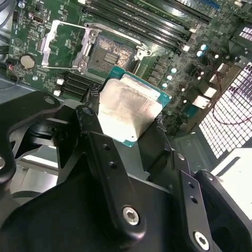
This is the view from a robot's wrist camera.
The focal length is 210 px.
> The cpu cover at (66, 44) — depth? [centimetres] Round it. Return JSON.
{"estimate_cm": 29}
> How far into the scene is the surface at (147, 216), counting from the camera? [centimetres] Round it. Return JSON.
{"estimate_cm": 7}
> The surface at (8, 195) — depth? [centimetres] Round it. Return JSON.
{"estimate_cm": 6}
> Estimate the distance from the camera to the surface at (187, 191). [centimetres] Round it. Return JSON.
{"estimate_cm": 9}
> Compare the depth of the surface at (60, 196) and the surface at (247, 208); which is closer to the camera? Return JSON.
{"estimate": "surface at (60, 196)"}
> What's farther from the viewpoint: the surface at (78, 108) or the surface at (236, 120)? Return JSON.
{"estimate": "surface at (236, 120)"}
